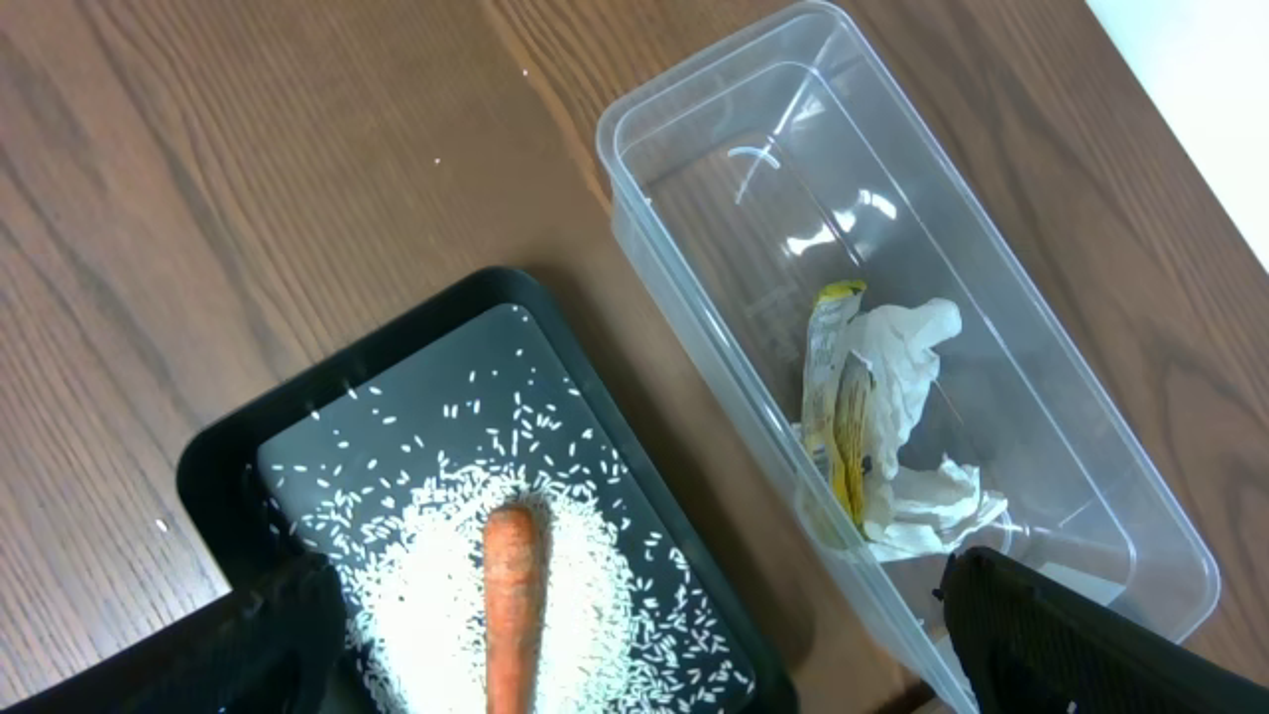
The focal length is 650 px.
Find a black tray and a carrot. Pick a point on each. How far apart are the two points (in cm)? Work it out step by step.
Black tray: pixel (230, 492), depth ≈ 31.6 cm
Carrot: pixel (512, 558), depth ≈ 31.1 cm
Difference in the image plane ≈ 14.4 cm
Depth difference = 31.6 - 31.1 = 0.5 cm
Straight-line distance = √(difference in the image plane² + depth difference²) = √(14.4² + 0.5²) = 14.4 cm
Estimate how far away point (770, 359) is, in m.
0.364
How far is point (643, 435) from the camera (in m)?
0.352
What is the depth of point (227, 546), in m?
0.297
